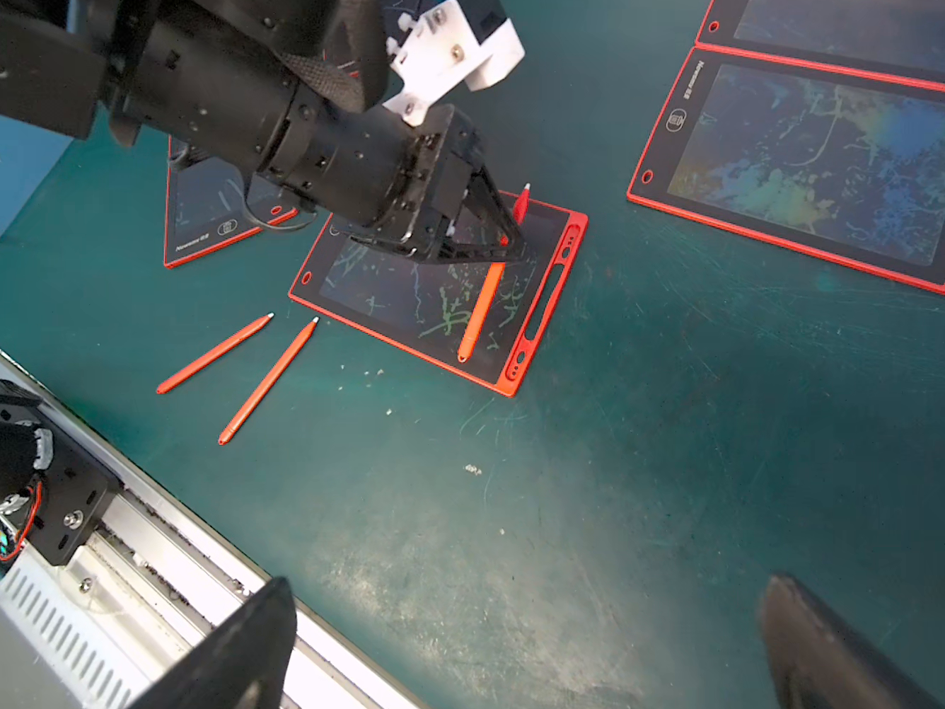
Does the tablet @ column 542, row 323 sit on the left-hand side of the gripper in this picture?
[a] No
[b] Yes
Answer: a
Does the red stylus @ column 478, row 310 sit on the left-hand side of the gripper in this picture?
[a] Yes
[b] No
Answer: a
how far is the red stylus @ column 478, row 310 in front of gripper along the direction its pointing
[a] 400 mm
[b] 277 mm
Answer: b
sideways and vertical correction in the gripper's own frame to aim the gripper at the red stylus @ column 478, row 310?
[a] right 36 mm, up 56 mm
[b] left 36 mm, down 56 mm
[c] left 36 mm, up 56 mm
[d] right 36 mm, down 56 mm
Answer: b
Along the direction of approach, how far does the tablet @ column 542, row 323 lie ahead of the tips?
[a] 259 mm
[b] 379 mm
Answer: a
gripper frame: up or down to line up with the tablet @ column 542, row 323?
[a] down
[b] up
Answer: a
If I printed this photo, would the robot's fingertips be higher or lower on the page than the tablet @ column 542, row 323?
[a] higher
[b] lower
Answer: b
